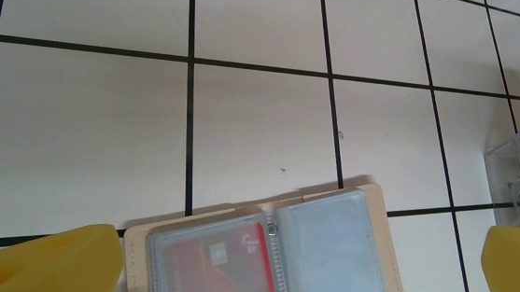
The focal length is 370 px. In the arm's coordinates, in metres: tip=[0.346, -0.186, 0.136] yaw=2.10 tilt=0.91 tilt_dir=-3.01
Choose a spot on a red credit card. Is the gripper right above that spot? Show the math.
Red credit card: at (218, 271)
Going straight down, the gripper lands at: (199, 243)
Offset right in the picture ≈ 0.012 m
Offset up in the picture ≈ -0.014 m
Picture right, in the arm's axes = (cos(yaw), sin(yaw)) = (cos(2.10), sin(2.10)) = (-0.505, 0.863)
Picture up, in the arm's axes = (-sin(yaw), cos(yaw)) = (-0.863, -0.505)
Move = offset right × picture right + offset up × picture up = 0.012 × (-0.505, 0.863) + (-0.014) × (-0.863, -0.505) = (0.006, 0.017) m
Goal = tip + move = (0.346, -0.186) + (0.006, 0.017) = (0.352, -0.169) m
Length of the move = √(0.006² + 0.017²) = 0.018 m
Lined up (within 0.02 m)? 0.018 < 0.02, so yes
